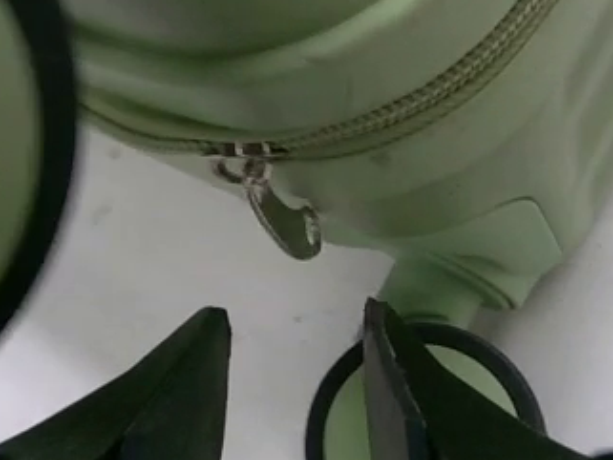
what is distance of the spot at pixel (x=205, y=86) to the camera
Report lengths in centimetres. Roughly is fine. 10 centimetres
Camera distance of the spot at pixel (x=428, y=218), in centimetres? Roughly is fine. 15 centimetres
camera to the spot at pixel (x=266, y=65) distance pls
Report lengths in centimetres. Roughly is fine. 10 centimetres
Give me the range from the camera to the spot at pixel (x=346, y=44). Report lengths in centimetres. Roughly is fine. 9 centimetres
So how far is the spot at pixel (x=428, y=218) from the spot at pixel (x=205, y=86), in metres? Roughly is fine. 0.06 metres
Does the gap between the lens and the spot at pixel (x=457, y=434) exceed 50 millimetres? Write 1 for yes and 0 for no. 1
